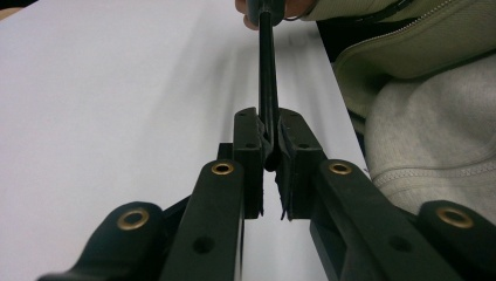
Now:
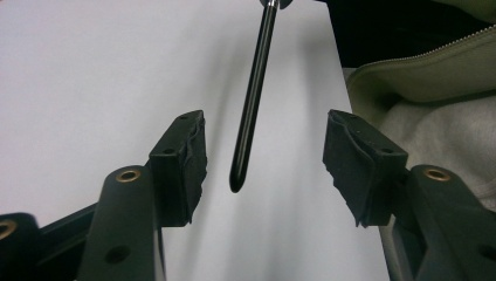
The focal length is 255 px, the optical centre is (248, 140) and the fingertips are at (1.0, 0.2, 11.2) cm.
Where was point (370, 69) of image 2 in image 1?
[354, 51]
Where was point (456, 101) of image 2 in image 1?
[445, 70]
